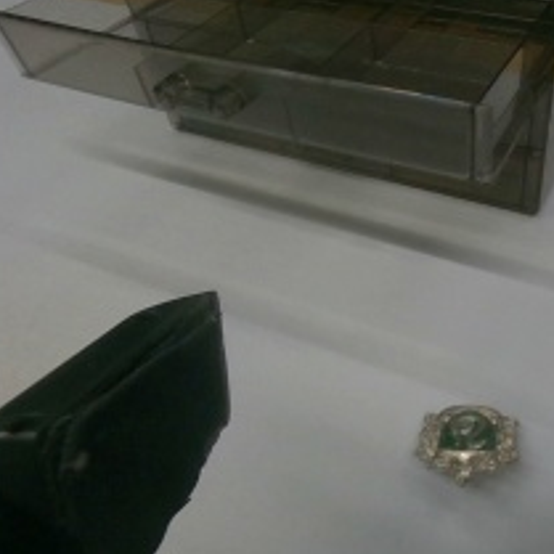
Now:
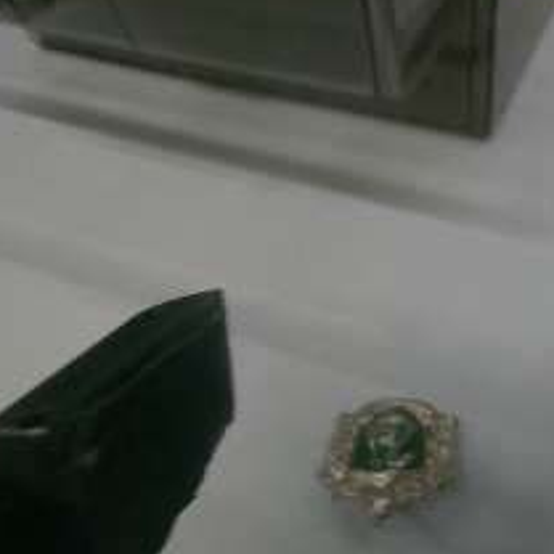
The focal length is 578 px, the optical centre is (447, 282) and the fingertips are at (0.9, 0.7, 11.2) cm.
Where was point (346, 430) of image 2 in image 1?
[433, 424]
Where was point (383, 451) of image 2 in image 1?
[463, 438]
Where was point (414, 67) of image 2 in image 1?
[498, 161]
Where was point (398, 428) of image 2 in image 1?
[474, 423]
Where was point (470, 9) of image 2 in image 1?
[530, 116]
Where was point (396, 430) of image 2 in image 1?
[472, 425]
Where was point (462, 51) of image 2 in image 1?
[523, 147]
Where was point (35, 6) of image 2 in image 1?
[234, 111]
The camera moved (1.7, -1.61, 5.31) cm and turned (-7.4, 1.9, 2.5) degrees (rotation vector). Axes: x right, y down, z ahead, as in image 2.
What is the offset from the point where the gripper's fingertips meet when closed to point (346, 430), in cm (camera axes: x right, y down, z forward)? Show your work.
In image 1: (433, 424)
Lens distortion: small
Without the rotation = (433, 424) rotated by (7.4, -1.9, -2.5) degrees = (419, 348)
Disparity in y = 348 - 430 = -82 px
Pixels from centre = 348 - 282 = 66 px
Depth = (focal length · move down - pixels from centre · move ahead) / disparity = (578 · (-1.61) - 66 · 5.31) / (-82) = (-930.58 - 350.46) / (-82) = -1281.04 / (-82) = 15.6 cm
Right of the camera = (x - centre x) · depth / focal length = (346 - 447) · 15.6 / 578 = -2.7 cm
Down from the camera = (y - centre y) · depth / focal length = (430 - 282) · 15.6 / 578 = 4.0 cm
Offset = (right, down, depth) - fingertips = (-2.7, 4.0, 15.6) - (0.9, 0.7, 11.2) = (-3.6, 3.3, 4.4) cm
Between the fingers? no
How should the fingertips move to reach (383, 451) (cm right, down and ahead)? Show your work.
In image 1: (463, 438)
Lens distortion: small
Without the rotation = (463, 438) rotated by (7.4, -1.9, -2.5) degrees = (449, 360)
Disparity in y = 360 - 451 = -91 px
Pixels from centre = 360 - 282 = 78 px
Depth = (focal length · move down - pixels from centre · move ahead) / disparity = (578 · (-1.61) - 78 · 5.31) / (-91) = (-930.58 - 414.18) / (-91) = -1344.76 / (-91) = 14.8 cm
Right of the camera = (x - centre x) · depth / focal length = (383 - 447) · 14.8 / 578 = -1.6 cm
Down from the camera = (y - centre y) · depth / focal length = (451 - 282) · 14.8 / 578 = 4.3 cm
Offset = (right, down, depth) - fingertips = (-1.6, 4.3, 14.8) - (0.9, 0.7, 11.2) = (-2.5, 3.6, 3.6) cm
Between the fingers? no
